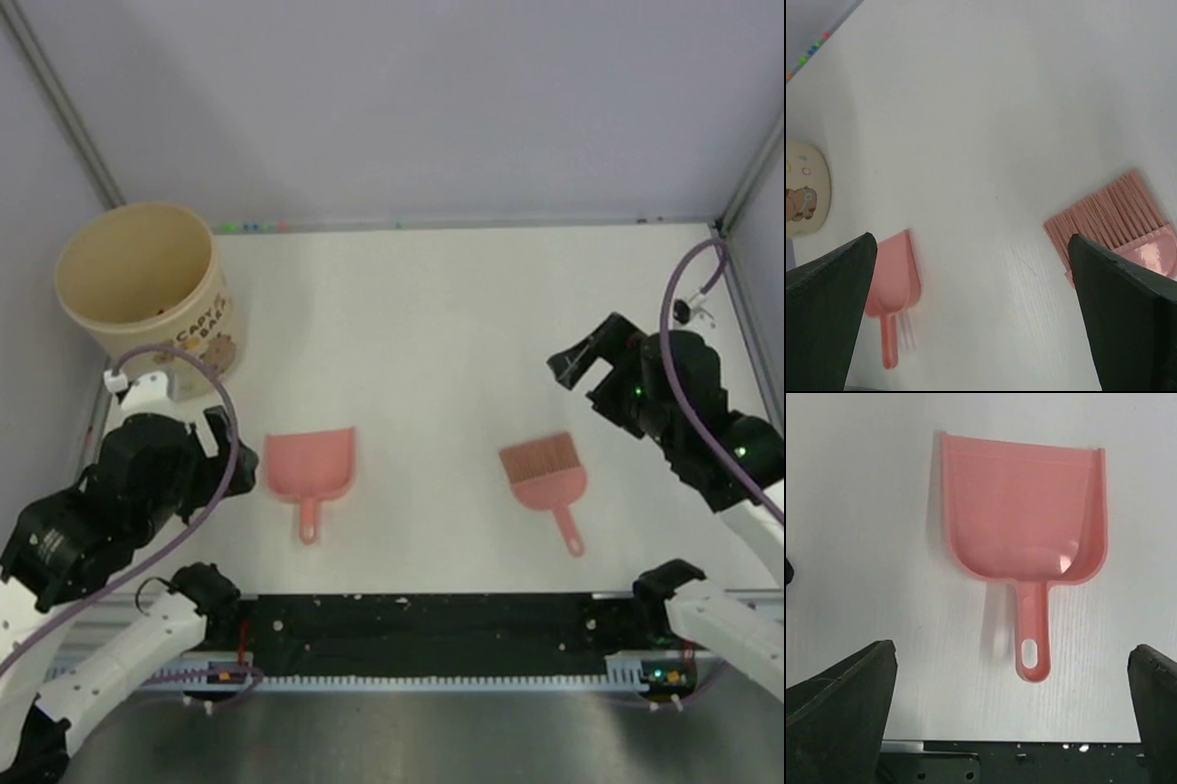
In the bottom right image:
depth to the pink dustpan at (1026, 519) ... 389 millimetres
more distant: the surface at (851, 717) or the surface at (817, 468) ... the surface at (817, 468)
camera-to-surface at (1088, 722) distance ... 401 millimetres
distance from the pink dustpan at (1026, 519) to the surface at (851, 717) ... 300 millimetres
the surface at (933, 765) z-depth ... 367 millimetres
